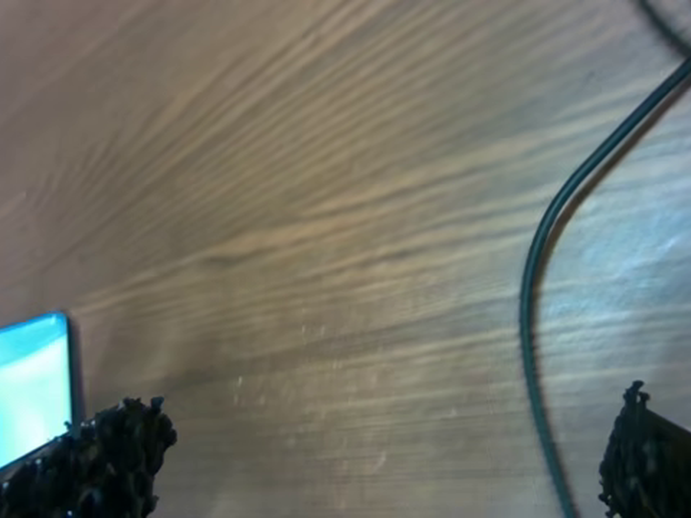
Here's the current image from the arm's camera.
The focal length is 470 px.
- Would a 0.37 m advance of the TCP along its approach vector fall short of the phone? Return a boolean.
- False
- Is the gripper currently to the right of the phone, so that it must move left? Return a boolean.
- True
